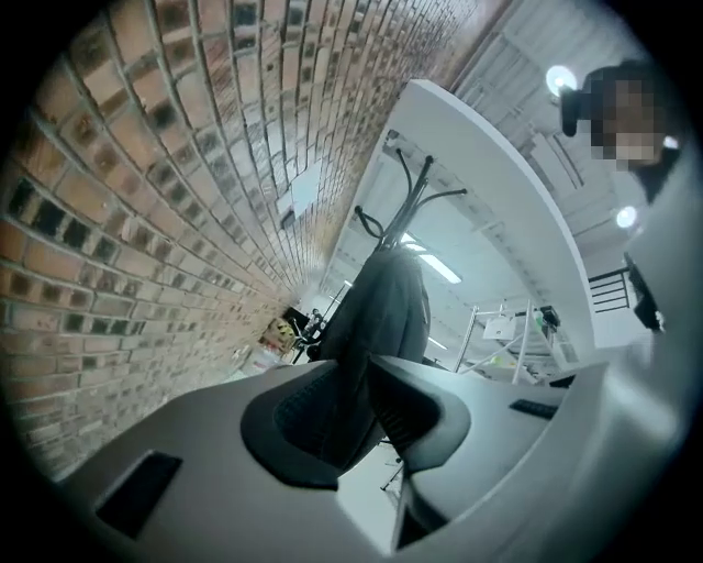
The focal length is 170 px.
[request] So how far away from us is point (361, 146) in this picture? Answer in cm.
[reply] 98.9 centimetres
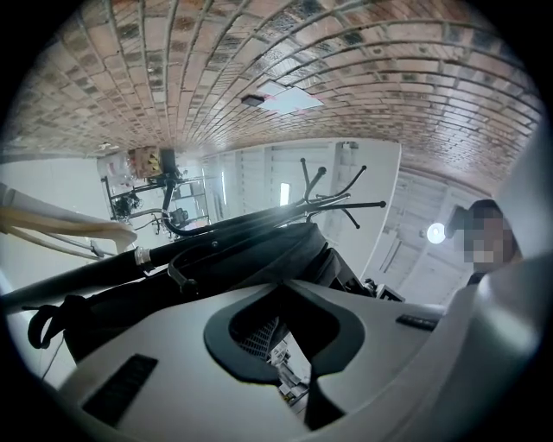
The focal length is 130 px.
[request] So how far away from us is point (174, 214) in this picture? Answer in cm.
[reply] 329.1 centimetres
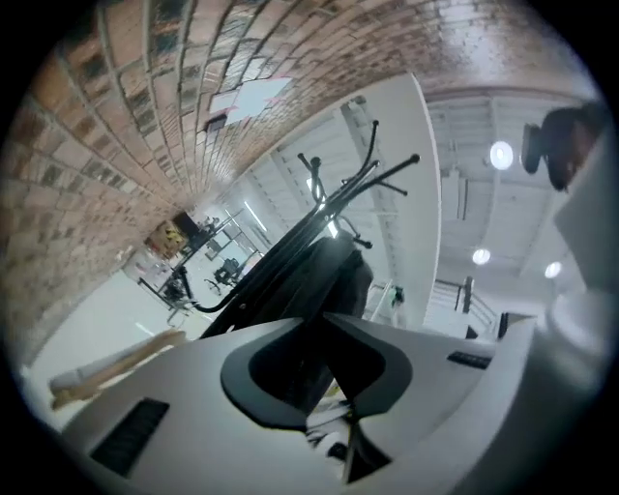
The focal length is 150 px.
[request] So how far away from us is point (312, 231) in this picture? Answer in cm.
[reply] 30.1 centimetres
